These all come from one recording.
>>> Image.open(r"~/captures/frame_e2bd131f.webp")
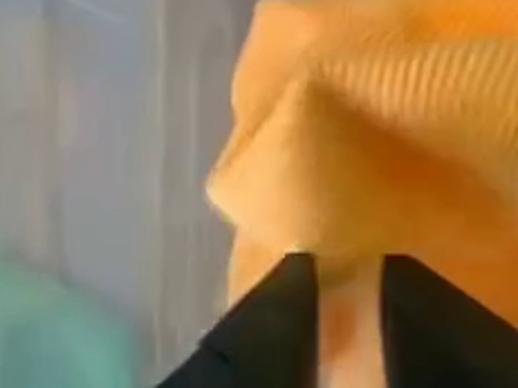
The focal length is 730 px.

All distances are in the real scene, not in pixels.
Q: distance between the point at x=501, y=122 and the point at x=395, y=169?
Approximately 1.7 centimeters.
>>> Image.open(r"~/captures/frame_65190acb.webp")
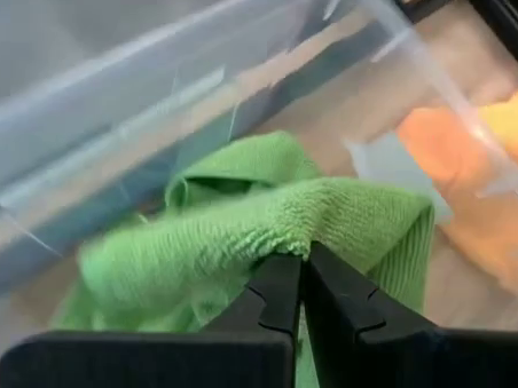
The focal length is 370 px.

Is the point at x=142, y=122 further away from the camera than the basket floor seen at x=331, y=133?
No.
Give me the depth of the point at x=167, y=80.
Approximately 15.7 centimeters.
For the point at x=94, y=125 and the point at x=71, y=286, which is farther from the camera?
The point at x=71, y=286.
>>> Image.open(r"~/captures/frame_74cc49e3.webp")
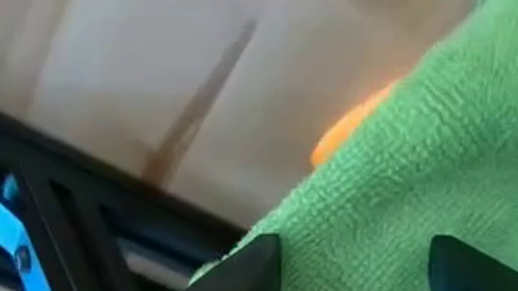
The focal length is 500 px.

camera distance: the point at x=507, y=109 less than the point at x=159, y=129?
Yes.
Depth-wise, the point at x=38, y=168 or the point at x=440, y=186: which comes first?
The point at x=440, y=186.
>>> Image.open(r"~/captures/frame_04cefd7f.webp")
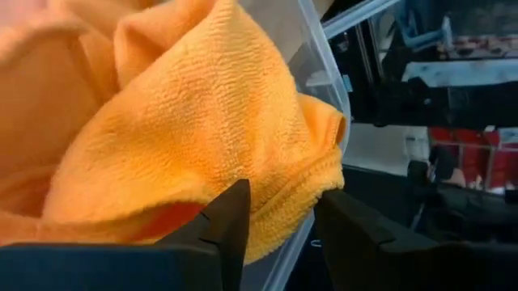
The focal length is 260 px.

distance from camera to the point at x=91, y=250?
Approximately 3.4 centimeters.
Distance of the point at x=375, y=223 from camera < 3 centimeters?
No.
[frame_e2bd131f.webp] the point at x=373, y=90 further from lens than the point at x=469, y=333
Yes.
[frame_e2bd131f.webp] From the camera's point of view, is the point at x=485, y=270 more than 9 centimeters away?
Yes.
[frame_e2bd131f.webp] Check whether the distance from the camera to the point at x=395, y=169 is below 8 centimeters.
No.
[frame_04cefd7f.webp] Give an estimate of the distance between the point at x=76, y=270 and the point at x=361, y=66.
Approximately 56.6 centimeters.
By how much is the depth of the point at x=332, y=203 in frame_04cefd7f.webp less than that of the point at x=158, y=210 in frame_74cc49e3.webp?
12.0 centimeters.
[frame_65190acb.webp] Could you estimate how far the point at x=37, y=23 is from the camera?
Approximately 28.5 centimeters.
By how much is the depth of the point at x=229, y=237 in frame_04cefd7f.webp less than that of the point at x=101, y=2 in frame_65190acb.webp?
23.6 centimeters.
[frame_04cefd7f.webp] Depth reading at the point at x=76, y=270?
Approximately 3.4 centimeters.
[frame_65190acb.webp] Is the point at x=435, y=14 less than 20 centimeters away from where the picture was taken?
No.
